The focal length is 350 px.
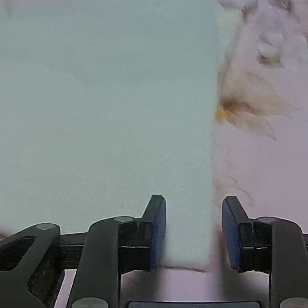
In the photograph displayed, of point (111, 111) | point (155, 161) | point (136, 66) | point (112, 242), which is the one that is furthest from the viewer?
point (136, 66)

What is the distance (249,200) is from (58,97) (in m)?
0.175

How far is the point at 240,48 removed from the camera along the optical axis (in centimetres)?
31.6

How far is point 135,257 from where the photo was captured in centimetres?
9.5

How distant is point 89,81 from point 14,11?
0.198m

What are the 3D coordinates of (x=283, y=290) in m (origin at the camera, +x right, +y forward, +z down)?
(0.025, 0.064, 0.028)

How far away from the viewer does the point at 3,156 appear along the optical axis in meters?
0.250

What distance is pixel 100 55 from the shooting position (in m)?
0.322

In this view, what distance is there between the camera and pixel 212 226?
7.97 inches

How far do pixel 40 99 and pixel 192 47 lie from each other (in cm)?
14.7

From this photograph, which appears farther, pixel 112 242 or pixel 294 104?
pixel 294 104

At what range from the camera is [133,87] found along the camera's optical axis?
28.8 cm

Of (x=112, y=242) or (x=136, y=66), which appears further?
(x=136, y=66)

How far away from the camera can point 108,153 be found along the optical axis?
0.808 ft

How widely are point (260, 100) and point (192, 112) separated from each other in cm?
5.6

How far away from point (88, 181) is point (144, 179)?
0.037m

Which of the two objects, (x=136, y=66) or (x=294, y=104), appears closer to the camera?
(x=294, y=104)

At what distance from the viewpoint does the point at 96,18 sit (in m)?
0.369

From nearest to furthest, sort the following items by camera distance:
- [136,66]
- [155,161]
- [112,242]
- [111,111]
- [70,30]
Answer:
[112,242] → [155,161] → [111,111] → [136,66] → [70,30]

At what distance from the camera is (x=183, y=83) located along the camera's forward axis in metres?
0.288

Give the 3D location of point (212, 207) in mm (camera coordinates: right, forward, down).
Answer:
(35, 212, 33)

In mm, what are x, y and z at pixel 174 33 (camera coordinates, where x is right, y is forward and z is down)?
(19, 338, -120)

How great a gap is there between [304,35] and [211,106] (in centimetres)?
15.0
